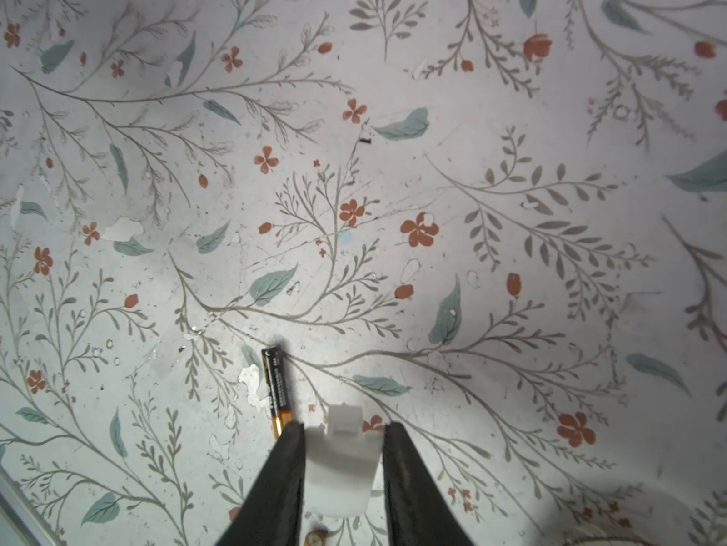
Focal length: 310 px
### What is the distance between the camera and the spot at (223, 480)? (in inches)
7 inches

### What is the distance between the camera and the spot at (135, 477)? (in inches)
7 inches

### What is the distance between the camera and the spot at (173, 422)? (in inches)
7 inches

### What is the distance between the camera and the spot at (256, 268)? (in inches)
7 inches

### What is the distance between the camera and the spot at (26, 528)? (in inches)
8 inches

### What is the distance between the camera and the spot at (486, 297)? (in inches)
6 inches

